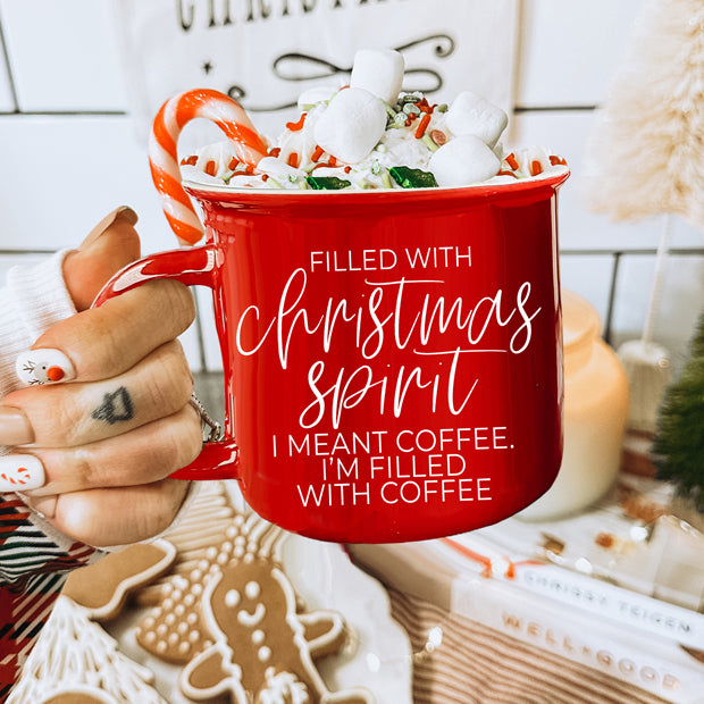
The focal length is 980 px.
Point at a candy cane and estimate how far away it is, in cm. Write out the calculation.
Location: (169, 157)
Opposite edges: (167, 219), (219, 92)
Size in the image = √((219 - 167)² + (219 - 92)²) = 137 px
Physical size ≈ 4.0 cm
Distance from the camera = focal length · physical size / size in the image = 980 · 4.0 / 137 = 28.6 cm
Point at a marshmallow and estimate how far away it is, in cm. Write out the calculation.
Location: (351, 125)
Opposite edges: (329, 153), (373, 94)
Size in the image = √((373 - 329)² + (153 - 94)²) = 74 px
Physical size ≈ 1.8 cm
Distance from the camera = focal length · physical size / size in the image = 980 · 1.8 / 74 = 23.8 cm
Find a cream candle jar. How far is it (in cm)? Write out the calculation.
Location: (585, 415)
Opposite edges: (578, 510), (592, 306)
Size in the image = √((592 - 578)² + (510 - 306)²) = 204 px
Physical size ≈ 8.1 cm
Distance from the camera = focal length · physical size / size in the image = 980 · 8.1 / 204 = 38.9 cm
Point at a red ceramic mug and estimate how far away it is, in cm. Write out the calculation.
Location: (383, 354)
Opposite edges: (137, 262), (560, 426)
Size in the image = √((560 - 137)² + (426 - 262)²) = 454 px
Physical size ≈ 11.0 cm
Distance from the camera = focal length · physical size / size in the image = 980 · 11.0 / 454 = 23.7 cm
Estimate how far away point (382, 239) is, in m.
0.226
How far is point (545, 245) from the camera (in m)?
0.241
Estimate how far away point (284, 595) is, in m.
0.348
